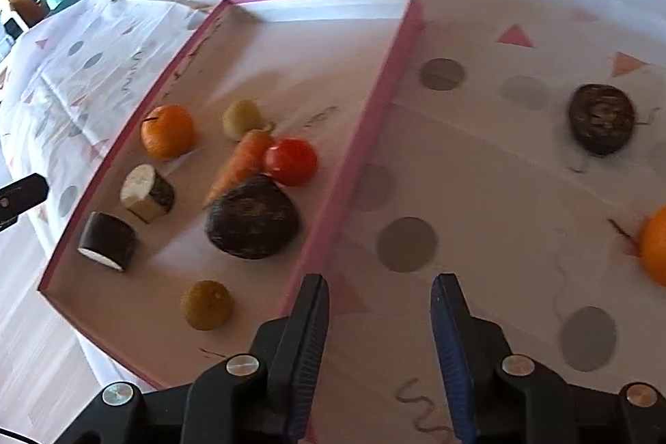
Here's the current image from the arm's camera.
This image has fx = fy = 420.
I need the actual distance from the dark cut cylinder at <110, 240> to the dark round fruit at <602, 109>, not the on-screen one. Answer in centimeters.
30.1
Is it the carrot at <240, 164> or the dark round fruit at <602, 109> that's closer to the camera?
dark round fruit
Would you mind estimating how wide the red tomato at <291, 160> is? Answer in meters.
0.031
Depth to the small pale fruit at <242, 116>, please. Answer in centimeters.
25.8
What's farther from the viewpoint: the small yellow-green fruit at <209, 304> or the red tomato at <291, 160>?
red tomato
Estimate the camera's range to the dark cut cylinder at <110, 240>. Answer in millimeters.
218
